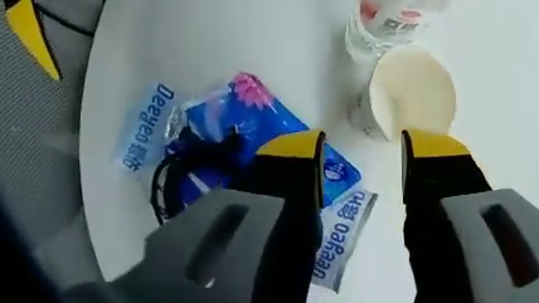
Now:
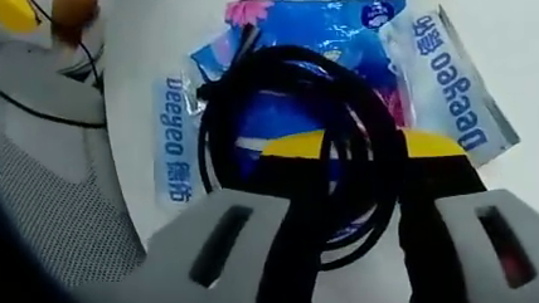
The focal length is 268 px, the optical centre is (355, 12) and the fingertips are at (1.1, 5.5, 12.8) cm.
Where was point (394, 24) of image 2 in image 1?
[338, 186]
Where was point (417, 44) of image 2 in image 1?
[341, 206]
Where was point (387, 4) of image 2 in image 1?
[346, 170]
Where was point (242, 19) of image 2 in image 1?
[242, 95]
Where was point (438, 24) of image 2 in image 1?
[363, 206]
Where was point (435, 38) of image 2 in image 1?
[352, 212]
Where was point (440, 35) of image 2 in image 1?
[356, 214]
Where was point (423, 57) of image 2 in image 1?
[337, 216]
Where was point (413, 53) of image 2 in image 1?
[333, 208]
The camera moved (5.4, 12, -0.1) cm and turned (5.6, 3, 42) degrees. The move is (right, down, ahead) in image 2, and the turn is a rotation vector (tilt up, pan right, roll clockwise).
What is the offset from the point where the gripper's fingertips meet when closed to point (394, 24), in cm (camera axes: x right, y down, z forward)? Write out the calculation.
Match in image 1: (338, 186)
Lens distortion: too large to triangulate
Estimated depth: about 16.3 cm
Right of the camera = (x - centre x) * depth / focal length = (394 - 355) * 16.3 / 268 = 2.4 cm
Down from the camera = (y - centre y) * depth / focal length = (24 - 12) * 16.3 / 268 = 0.7 cm
Offset = (right, down, depth) - fingertips = (2.4, 0.7, 16.3) - (1.1, 5.5, 12.8) = (1.3, -4.8, 3.5) cm
Between the fingers? no
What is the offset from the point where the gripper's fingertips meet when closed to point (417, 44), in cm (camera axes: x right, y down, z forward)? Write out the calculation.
Match in image 1: (341, 206)
Lens distortion: too large to triangulate
Estimated depth: about 15.6 cm
Right of the camera = (x - centre x) * depth / focal length = (417 - 355) * 15.6 / 268 = 3.6 cm
Down from the camera = (y - centre y) * depth / focal length = (44 - 12) * 15.6 / 268 = 1.9 cm
Offset = (right, down, depth) - fingertips = (3.6, 1.9, 15.6) - (1.1, 5.5, 12.8) = (2.5, -3.6, 2.8) cm
Between the fingers? no
